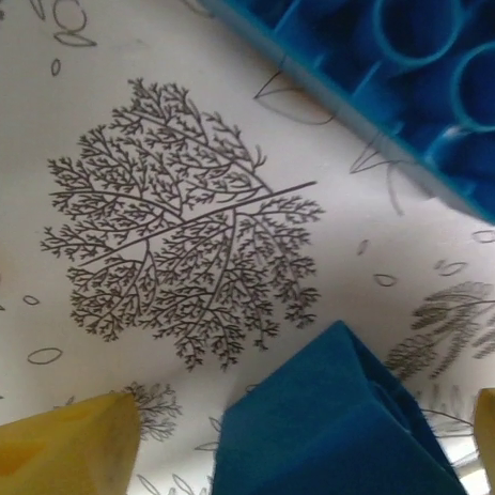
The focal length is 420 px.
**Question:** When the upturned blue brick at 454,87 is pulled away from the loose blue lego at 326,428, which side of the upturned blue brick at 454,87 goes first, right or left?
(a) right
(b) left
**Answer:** a

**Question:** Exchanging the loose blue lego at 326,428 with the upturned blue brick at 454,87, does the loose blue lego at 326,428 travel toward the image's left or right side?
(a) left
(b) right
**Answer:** b

